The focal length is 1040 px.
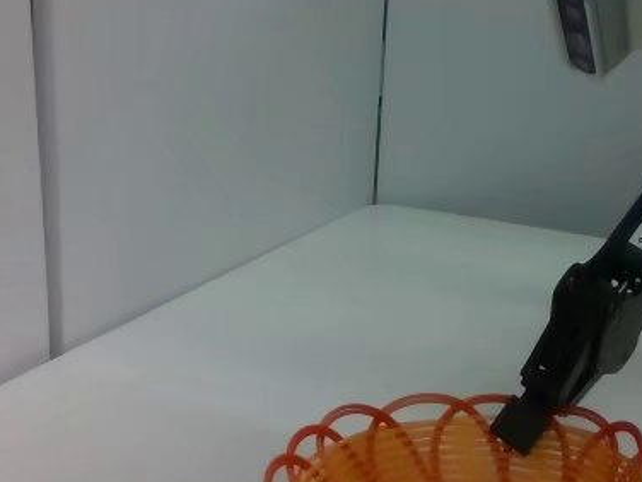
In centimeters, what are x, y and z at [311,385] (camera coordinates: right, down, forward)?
(-0.5, 7.6, 55.1)

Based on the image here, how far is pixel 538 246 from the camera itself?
79.9cm

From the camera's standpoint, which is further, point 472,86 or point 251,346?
point 472,86

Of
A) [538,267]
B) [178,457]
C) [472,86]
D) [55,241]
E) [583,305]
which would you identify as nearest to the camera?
[583,305]

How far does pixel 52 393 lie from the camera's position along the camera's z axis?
1.747 ft

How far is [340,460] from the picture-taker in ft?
1.335

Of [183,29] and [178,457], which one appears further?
[183,29]

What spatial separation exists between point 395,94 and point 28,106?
425mm

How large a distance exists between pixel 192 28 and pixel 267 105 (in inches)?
4.18

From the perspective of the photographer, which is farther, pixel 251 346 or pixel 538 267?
pixel 538 267

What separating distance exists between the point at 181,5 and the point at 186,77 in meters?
0.044

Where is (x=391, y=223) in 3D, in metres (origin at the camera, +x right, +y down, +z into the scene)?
(0.058, -0.015, 0.851)

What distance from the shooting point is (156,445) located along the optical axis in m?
0.485

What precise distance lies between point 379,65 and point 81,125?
1.203 ft

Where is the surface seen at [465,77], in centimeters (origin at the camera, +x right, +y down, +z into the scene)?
(12.0, -13.6, 85.8)

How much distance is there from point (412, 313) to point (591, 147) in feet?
0.895

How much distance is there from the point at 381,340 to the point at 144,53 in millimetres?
214

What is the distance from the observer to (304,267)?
736 mm

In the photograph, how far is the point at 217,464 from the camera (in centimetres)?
46.9

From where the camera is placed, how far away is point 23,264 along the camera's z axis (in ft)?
1.761

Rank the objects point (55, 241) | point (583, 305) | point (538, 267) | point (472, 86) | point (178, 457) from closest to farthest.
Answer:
point (583, 305)
point (178, 457)
point (55, 241)
point (538, 267)
point (472, 86)

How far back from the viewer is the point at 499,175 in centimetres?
87.1

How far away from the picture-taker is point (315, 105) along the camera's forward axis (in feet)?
2.552
